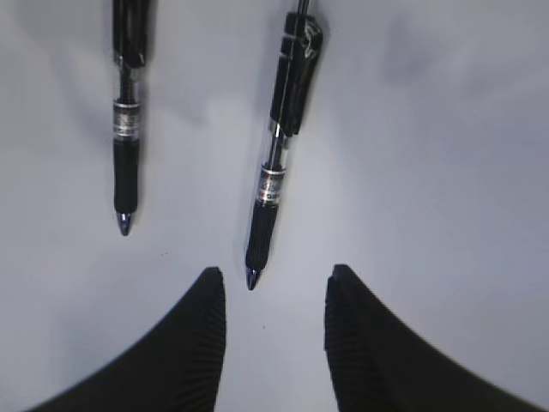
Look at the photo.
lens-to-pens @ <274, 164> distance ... 18.9 centimeters
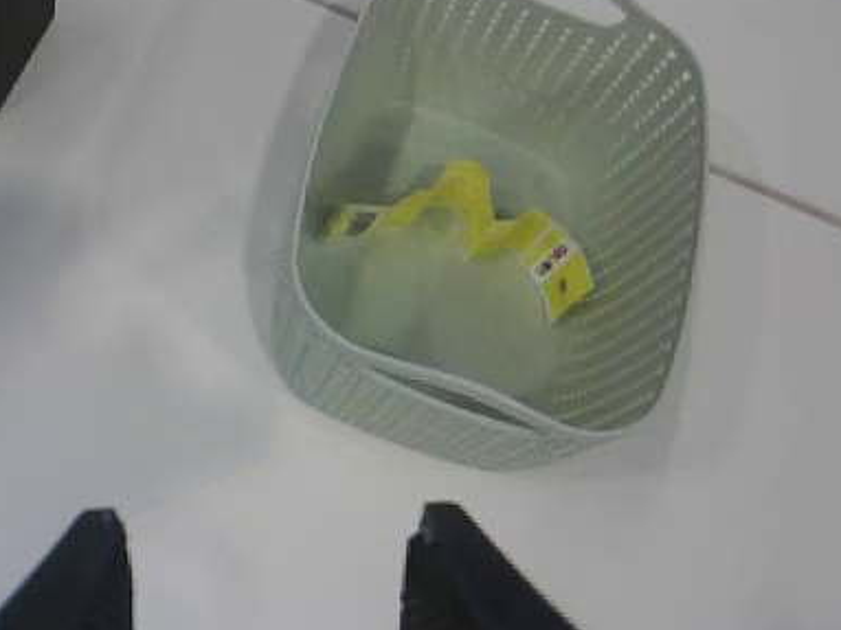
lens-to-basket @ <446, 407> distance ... 38.4 centimeters
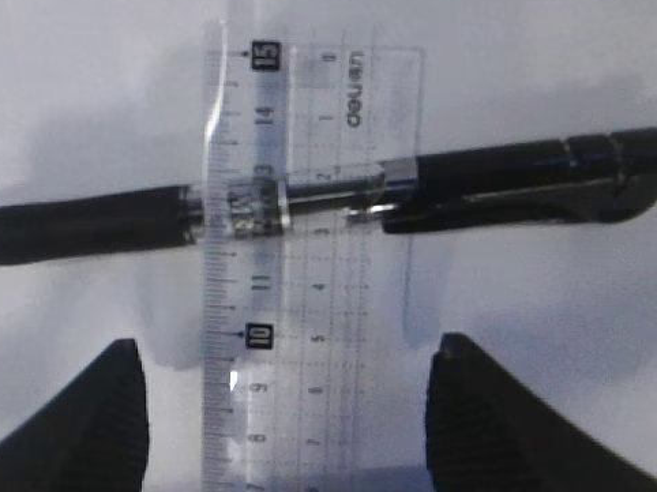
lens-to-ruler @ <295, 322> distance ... 13.3 centimeters
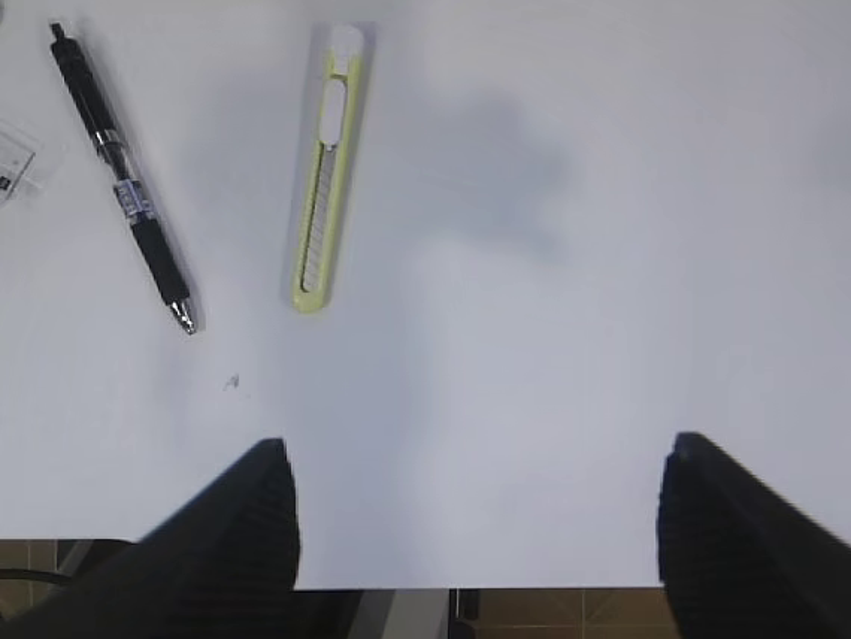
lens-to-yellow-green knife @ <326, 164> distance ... 32.5 centimeters
